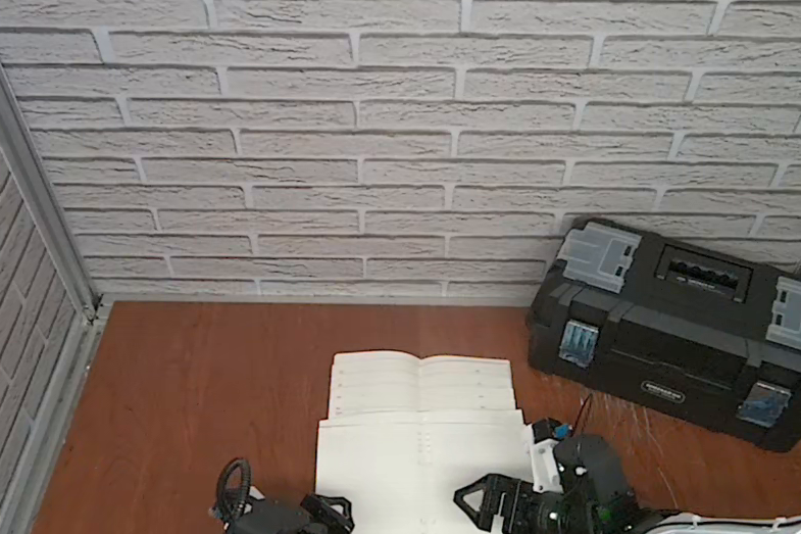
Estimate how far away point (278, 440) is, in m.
1.063
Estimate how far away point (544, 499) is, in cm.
84.4
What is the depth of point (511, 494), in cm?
84.3
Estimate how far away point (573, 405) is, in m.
1.111
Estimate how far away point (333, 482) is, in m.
1.017
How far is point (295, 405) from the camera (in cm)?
109.2
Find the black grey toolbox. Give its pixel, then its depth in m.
(738, 349), 0.949 m
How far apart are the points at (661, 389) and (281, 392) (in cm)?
55.3
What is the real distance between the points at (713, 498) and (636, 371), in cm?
19.8
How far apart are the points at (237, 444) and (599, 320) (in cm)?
53.4
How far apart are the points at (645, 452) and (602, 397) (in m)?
0.110
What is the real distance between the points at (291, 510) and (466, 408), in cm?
41.2
